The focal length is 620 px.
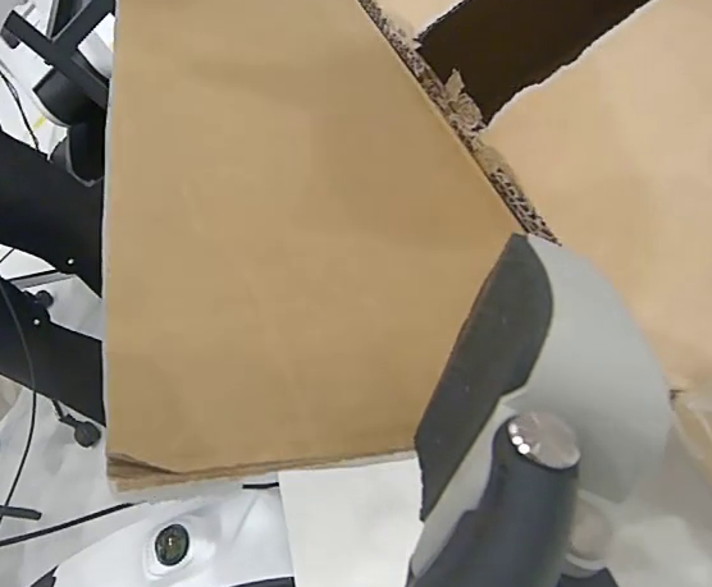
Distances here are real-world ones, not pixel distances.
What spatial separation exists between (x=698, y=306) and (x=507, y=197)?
0.064 meters

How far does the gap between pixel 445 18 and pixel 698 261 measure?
0.469 ft

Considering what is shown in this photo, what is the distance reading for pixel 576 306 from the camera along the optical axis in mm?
91

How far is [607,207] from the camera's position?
0.180 meters

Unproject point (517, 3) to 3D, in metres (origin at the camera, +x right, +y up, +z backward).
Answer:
(0.067, 0.116, -0.256)

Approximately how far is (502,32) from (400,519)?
0.250 m

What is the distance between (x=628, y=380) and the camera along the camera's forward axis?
88mm

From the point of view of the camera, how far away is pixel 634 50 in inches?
7.87

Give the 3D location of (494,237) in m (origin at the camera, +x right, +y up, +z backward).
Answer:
(0.040, 0.016, -0.196)

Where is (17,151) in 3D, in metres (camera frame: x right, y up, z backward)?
(-0.497, 0.198, -0.825)

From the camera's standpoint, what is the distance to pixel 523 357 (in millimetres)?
88

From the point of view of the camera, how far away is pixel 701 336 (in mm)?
152

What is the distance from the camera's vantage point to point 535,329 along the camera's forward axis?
89mm

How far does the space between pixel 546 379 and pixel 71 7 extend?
807mm

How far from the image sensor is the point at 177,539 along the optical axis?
662 mm

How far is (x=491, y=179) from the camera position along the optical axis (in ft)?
0.685
